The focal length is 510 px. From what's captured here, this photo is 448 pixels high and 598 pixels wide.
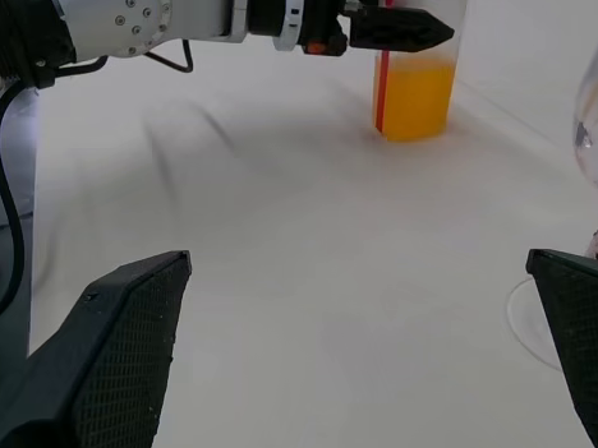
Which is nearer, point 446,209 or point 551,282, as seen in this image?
point 551,282

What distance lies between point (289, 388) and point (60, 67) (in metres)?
0.226

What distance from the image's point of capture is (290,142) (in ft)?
1.313

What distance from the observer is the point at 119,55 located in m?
0.309

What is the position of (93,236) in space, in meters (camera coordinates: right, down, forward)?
(-0.129, 0.008, 0.319)

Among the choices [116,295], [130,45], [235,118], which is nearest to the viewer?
[116,295]

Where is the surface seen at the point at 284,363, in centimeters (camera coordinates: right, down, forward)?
(-0.7, 6.8, 24.6)

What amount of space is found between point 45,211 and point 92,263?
67 millimetres

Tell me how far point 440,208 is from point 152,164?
0.212m

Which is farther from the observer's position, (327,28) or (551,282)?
(327,28)

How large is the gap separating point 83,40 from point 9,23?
0.037 metres

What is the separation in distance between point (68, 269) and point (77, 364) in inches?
10.26

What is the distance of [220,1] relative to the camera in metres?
0.315

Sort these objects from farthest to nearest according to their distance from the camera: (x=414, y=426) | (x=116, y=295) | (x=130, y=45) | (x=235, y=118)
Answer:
(x=235, y=118)
(x=130, y=45)
(x=414, y=426)
(x=116, y=295)

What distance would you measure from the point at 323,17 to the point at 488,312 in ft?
0.700

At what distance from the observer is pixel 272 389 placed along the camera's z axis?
9.26 inches

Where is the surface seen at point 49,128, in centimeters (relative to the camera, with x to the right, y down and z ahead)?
(-20.7, -8.0, 41.8)

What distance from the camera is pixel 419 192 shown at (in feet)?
1.149

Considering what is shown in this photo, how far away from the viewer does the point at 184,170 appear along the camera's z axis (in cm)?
37.2

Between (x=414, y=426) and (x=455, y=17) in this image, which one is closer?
(x=414, y=426)

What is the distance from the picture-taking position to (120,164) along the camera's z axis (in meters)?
0.381

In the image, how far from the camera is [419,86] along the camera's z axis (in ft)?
1.226

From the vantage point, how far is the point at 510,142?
1.309 feet
